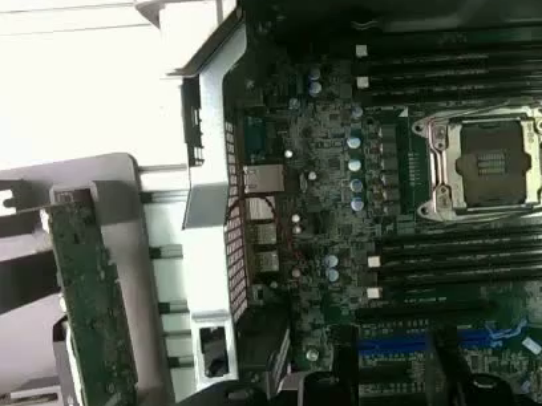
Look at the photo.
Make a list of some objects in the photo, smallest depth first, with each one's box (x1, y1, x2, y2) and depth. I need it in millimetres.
1. blue expansion slot: [359, 320, 527, 357], 351 mm
2. black RAM slot: [355, 301, 497, 324], 353 mm
3. black RAM slot: [359, 361, 410, 385], 355 mm

